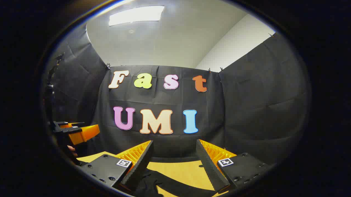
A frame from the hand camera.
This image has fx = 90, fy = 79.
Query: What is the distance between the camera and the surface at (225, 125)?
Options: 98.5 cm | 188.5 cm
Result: 98.5 cm
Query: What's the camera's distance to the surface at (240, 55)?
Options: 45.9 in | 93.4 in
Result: 45.9 in
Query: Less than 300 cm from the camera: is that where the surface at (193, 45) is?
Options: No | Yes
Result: Yes
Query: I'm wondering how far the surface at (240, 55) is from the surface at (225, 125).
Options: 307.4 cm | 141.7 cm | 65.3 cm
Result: 141.7 cm
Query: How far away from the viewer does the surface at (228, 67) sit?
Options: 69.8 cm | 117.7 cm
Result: 117.7 cm
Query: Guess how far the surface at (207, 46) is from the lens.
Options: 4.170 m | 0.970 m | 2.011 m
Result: 2.011 m
